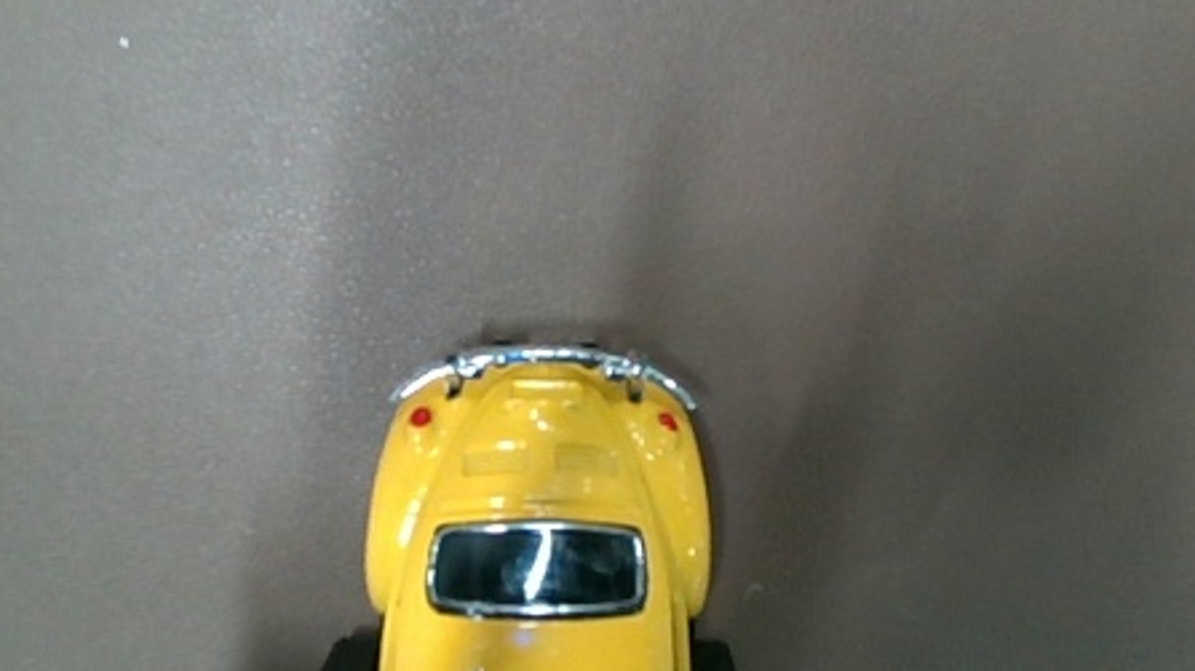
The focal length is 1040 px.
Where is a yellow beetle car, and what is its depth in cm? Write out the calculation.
Pixel: (538, 562)
Endpoints: (383, 640), (688, 640)
Apparent span = 688 − 383 = 305 px
Real span ≈ 3.8 cm
Distance = focal length × real span ÷ apparent span = 1040 × 3.8 ÷ 305 = 13.0 cm
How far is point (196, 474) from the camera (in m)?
0.150
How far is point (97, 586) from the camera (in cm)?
15.3
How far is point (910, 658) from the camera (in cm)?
15.6
